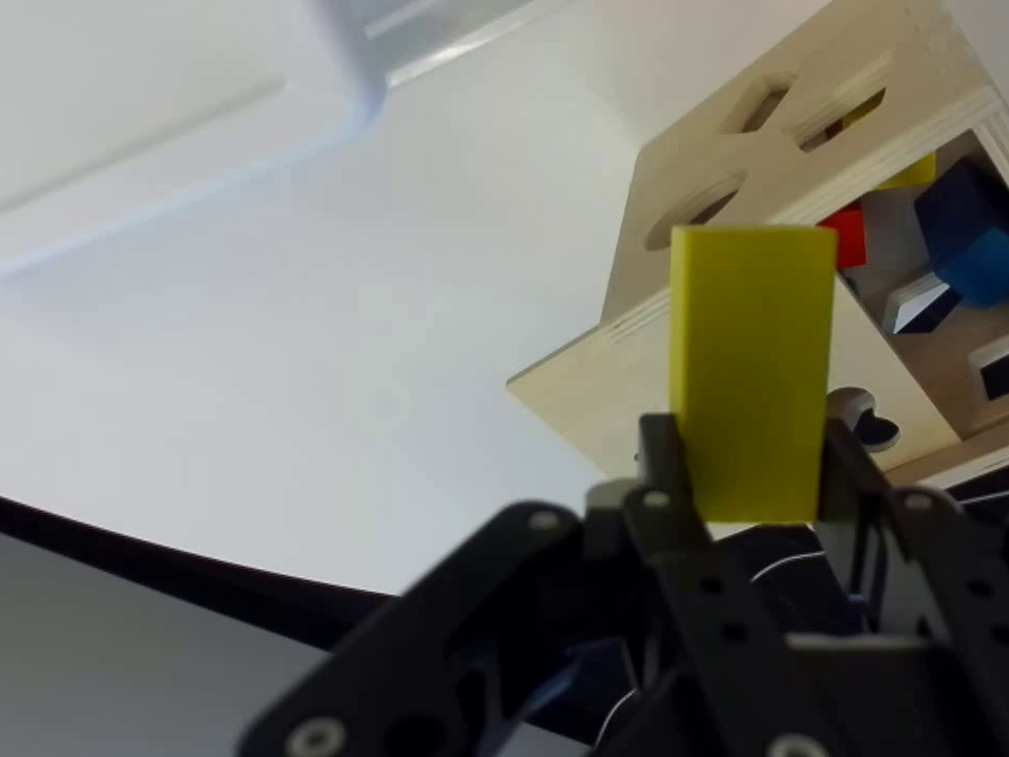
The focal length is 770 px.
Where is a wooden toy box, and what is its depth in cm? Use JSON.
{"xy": [755, 164], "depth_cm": 27.4}
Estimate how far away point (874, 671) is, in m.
0.092
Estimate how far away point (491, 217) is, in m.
0.410
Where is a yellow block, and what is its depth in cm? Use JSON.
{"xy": [749, 274], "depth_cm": 15.0}
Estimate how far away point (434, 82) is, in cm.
36.7
